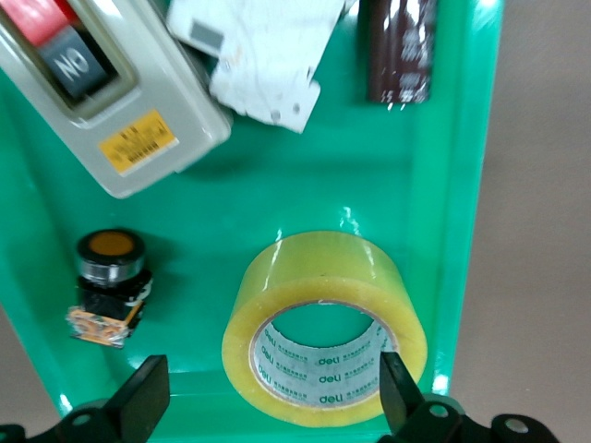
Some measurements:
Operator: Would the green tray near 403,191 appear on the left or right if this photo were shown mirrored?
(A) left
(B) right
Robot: (A) left
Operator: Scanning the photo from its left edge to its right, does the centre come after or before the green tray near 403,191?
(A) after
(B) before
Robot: (B) before
